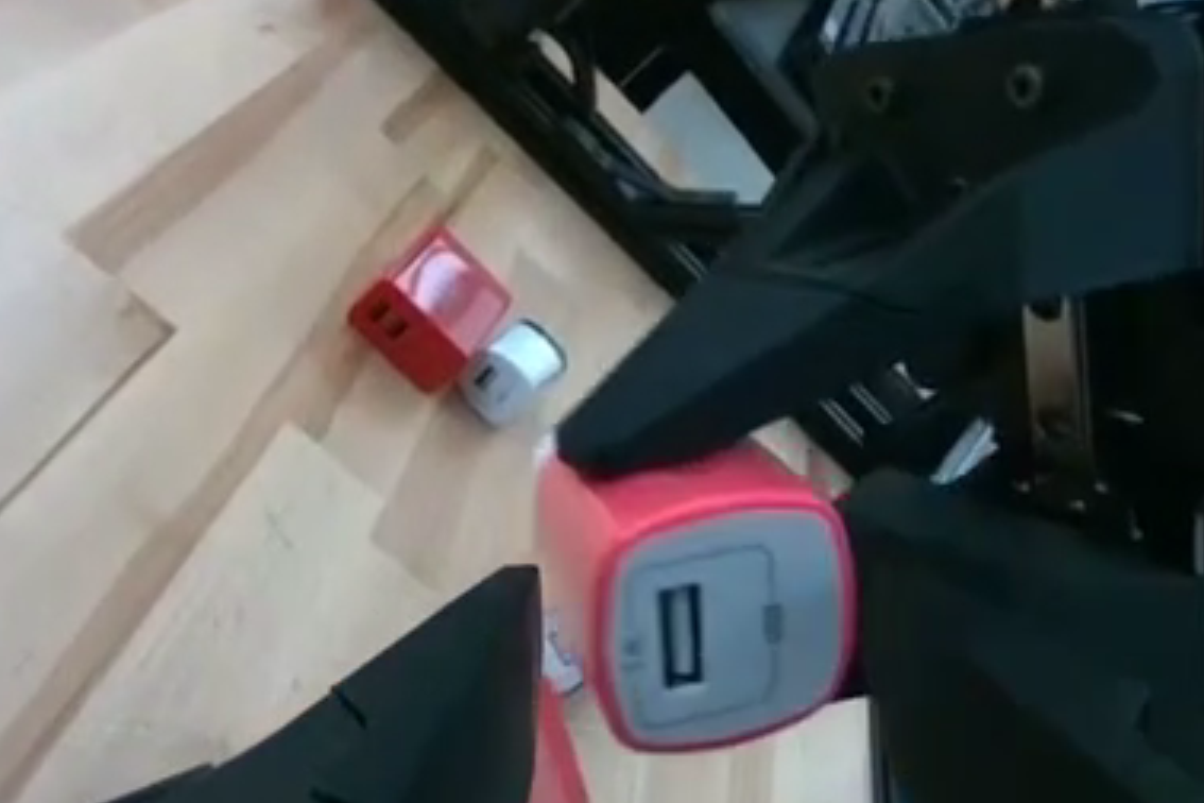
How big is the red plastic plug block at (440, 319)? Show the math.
Actual span ≈ 4.2 cm
Edges: (393, 272), (474, 353)
Span in pixels = √((474 - 393)² + (353 - 272)²) = 115 px
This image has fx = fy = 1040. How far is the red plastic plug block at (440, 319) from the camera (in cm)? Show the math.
Depth = focal length × actual span / span in pixels = 1040 × 4.2 / 115 = 38.0 cm
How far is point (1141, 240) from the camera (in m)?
0.122
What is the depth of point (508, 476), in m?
0.413
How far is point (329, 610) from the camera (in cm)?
31.4
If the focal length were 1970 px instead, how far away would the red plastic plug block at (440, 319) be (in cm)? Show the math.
Depth = focal length × actual span / span in pixels = 1970 × 4.2 / 115 = 71.9 cm
